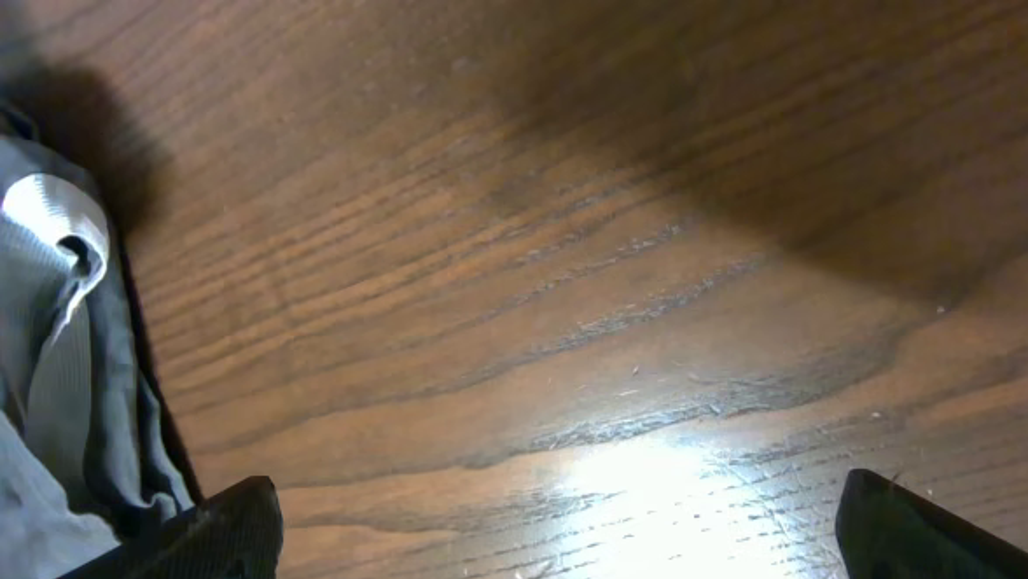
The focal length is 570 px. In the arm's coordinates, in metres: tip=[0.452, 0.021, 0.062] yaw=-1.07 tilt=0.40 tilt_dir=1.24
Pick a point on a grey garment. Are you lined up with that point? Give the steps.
Grey garment: pixel (91, 480)
Spot straight below the gripper: (624, 400)
Offset right in the image ≈ -0.208 m
Offset up in the image ≈ -0.049 m
Image right, in the arm's axes = (cos(yaw), sin(yaw)) = (cos(-1.07), sin(-1.07)) = (0.480, -0.877)
Image up, in the arm's axes = (-sin(yaw), cos(yaw)) = (0.877, 0.480)
Move = offset right × image right + offset up × image up = -0.208 × (0.480, -0.877) + (-0.049) × (0.877, 0.480) = (-0.143, 0.159) m
New position = tip + move = (0.452, 0.021) + (-0.143, 0.159) = (0.309, 0.180) m
Length of the move = √((-0.143)² + 0.159²) = 0.214 m
Lined up (within 0.02 m)? 0.214 ≥ 0.02, so no
